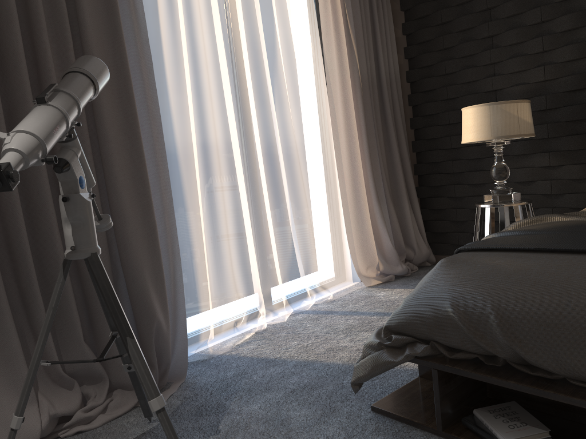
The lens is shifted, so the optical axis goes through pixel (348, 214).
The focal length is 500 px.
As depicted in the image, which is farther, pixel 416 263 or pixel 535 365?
pixel 416 263

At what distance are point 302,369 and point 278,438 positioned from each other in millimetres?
600

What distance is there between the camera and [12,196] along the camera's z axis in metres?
1.89

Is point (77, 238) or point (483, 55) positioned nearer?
point (77, 238)

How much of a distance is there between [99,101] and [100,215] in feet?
2.29

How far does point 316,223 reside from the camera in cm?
356

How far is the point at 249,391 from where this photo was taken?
7.23 ft

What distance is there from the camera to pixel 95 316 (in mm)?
2085

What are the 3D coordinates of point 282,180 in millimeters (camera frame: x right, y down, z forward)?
(-416, -217, 3202)

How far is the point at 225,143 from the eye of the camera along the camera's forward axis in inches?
113

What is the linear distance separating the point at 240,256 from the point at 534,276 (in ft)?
6.11

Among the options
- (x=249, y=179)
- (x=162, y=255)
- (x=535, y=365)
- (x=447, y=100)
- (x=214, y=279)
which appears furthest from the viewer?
(x=447, y=100)

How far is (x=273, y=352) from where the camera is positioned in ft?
8.70

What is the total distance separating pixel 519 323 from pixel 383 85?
9.86ft

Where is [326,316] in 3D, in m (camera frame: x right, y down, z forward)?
(-0.14, 0.65, 3.20)

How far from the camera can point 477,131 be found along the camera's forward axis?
10.3 feet

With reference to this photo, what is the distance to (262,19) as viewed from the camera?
10.5 feet

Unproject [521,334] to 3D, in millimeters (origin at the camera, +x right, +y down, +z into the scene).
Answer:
(507, 354, 1480)

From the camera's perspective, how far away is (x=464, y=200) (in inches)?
162

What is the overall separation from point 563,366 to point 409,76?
10.8 feet

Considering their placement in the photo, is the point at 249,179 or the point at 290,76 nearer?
the point at 249,179

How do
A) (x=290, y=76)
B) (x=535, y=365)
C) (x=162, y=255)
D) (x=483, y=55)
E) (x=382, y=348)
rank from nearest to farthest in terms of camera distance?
(x=535, y=365) → (x=382, y=348) → (x=162, y=255) → (x=290, y=76) → (x=483, y=55)

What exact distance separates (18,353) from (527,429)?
1802 millimetres
